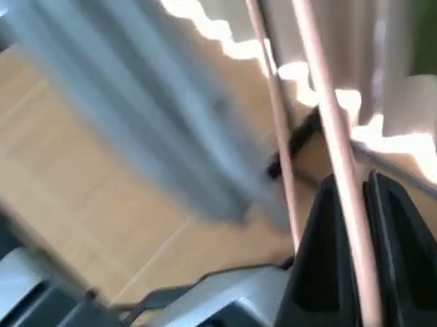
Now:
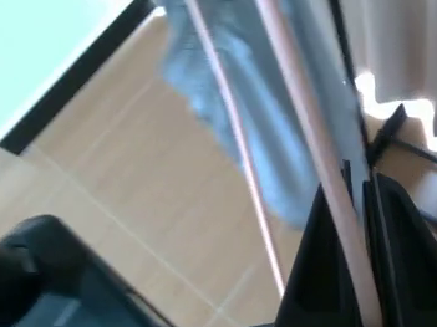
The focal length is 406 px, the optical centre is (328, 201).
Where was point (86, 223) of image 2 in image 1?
[0, 184]
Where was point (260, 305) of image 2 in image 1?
[174, 271]
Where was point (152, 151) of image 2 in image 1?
[80, 116]
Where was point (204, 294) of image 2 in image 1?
[121, 261]
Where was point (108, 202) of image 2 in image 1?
[27, 164]
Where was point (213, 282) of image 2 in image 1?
[131, 251]
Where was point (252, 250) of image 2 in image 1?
[173, 221]
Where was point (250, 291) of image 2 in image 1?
[168, 261]
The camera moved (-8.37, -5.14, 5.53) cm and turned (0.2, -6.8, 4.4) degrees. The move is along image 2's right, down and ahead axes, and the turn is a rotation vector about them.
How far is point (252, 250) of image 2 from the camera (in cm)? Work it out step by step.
In image 1: (173, 221)
Lens distortion: small
Without the rotation = (173, 221) rotated by (-0.2, 6.8, -4.4) degrees = (228, 231)
Parallax in x = 228 - 252 = -24 px
Pixels from centre = 228 - 328 = -100 px
Depth = (focal length × move right - pixels from centre × move ahead) / parallax = (406 × (-8.37) - (-100) × 5.53) / (-24) = (-3398.22 - (-553)) / (-24) = -2845.22 / (-24) = 118.6 cm
